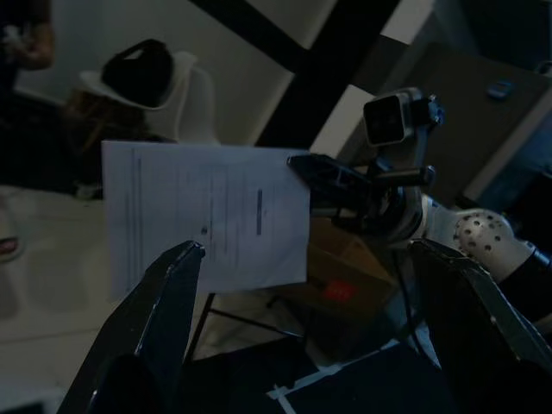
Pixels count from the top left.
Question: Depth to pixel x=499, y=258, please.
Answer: 31.2 centimeters or so.

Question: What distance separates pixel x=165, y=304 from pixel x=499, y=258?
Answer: roughly 32.3 centimeters

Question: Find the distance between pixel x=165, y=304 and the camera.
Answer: It's about 7.6 centimeters away.

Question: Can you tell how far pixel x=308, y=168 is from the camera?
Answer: It's 27.1 centimeters away.

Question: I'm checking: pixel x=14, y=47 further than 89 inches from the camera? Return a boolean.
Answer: False

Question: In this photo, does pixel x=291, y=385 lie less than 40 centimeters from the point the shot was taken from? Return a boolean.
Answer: False

